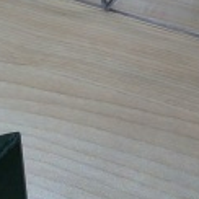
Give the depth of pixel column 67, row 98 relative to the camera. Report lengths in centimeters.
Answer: About 18.2 centimeters.
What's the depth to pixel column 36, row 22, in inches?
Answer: Estimated at 8.8 inches.
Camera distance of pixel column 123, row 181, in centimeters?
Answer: Looks like 14.9 centimeters.
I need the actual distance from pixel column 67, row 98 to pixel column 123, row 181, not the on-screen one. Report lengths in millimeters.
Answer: Roughly 55 millimeters in a straight line.
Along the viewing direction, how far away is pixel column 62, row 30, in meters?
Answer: Depth: 0.215 meters.
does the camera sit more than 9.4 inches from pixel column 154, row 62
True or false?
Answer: false
